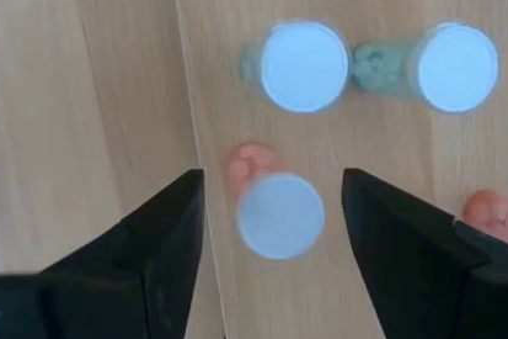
The lateral and vertical move bringing the gripper in line with the white cap at 279,208 is 0.2 cm to the right and 0.9 cm down.
